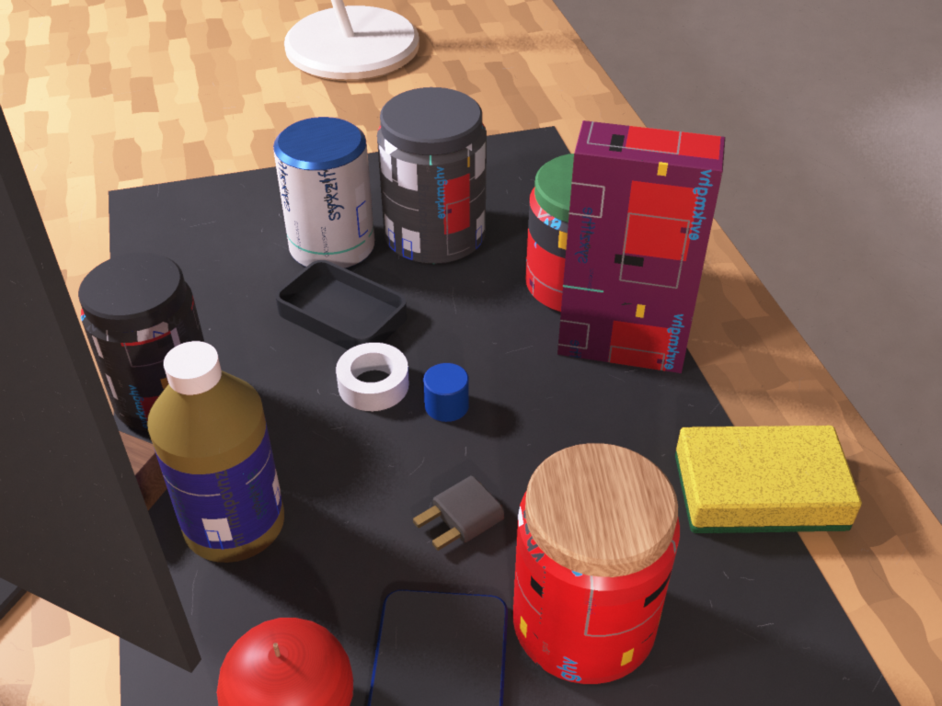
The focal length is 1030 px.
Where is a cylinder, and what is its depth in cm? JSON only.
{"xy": [446, 392], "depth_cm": 73.1}
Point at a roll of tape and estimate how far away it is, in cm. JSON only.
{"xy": [374, 391], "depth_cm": 74.7}
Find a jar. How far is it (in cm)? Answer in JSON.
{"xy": [432, 174], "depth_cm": 80.8}
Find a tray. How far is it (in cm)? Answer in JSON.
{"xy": [341, 305], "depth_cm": 83.7}
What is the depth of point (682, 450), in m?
0.70
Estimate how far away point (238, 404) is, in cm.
60.0
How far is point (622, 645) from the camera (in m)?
0.57
